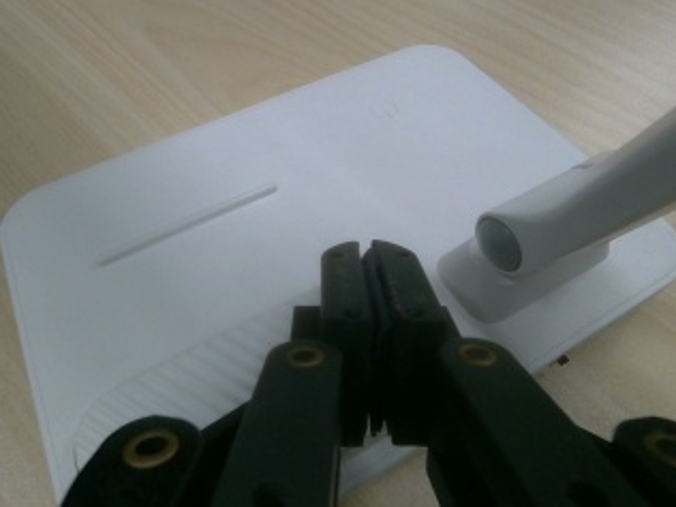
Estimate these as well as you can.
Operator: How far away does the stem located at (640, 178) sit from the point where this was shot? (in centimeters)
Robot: Maybe 6.7 cm.
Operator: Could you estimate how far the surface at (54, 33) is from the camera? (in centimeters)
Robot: The surface at (54, 33) sits about 20.2 cm away.
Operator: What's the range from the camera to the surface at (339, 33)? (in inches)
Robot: About 8.1 in.
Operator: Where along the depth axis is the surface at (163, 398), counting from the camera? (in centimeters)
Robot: It's about 10.7 cm away.
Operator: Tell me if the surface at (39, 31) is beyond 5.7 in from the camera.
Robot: yes
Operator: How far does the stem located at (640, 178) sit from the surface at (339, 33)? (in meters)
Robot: 0.170 m or so.
